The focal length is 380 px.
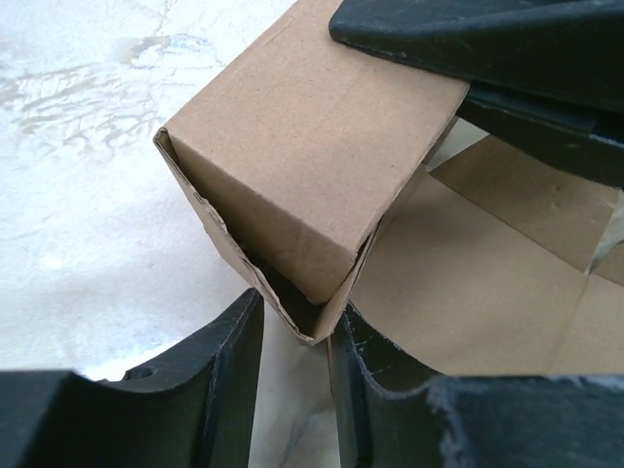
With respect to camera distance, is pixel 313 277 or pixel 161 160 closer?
pixel 313 277

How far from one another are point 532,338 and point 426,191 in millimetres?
94

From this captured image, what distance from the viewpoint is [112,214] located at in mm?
188

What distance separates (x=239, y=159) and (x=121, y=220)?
12.3 cm

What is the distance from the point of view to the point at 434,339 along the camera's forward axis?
18.8cm

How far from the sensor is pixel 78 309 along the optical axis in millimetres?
171

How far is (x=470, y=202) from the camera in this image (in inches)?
8.59

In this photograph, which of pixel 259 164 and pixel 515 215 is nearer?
pixel 259 164

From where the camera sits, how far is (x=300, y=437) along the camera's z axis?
16.0 centimetres

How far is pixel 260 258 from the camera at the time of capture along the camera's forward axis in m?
0.124

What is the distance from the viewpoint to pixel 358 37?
0.097 metres

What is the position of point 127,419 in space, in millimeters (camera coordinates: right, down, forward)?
(-22, 21, 43)

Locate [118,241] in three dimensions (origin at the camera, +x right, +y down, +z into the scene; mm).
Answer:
(-97, 2, 184)

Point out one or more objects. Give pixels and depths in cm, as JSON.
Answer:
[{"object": "paper box", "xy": [312, 136], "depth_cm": 9.5}]

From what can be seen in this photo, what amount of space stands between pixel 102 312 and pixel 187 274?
1.59 inches

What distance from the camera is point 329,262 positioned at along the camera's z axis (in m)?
0.095

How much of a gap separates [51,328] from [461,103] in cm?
18.6

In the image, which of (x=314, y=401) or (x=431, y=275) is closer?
(x=314, y=401)
